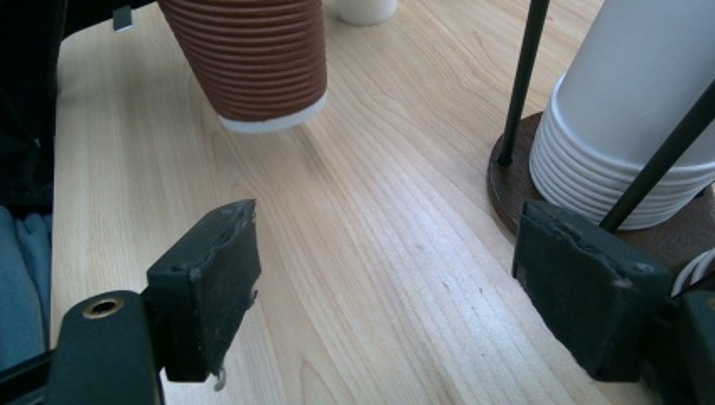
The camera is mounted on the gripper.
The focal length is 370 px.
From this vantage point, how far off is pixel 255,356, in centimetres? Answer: 18.2 cm.
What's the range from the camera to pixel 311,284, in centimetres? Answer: 19.9 cm.
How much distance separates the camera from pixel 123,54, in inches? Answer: 14.3 in.
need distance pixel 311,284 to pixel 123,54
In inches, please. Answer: 12.9 in.
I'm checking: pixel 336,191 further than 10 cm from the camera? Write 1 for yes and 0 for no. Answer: 1
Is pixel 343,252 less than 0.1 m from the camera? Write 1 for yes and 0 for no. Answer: 0
